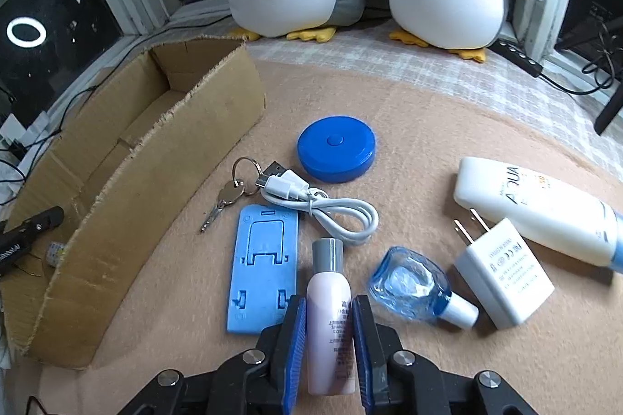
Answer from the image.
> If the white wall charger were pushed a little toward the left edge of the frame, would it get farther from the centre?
no
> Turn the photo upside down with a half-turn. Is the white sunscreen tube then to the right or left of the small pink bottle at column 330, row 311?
left
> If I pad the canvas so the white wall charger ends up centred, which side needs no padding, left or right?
left
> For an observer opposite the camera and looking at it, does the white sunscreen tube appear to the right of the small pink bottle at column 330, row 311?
no
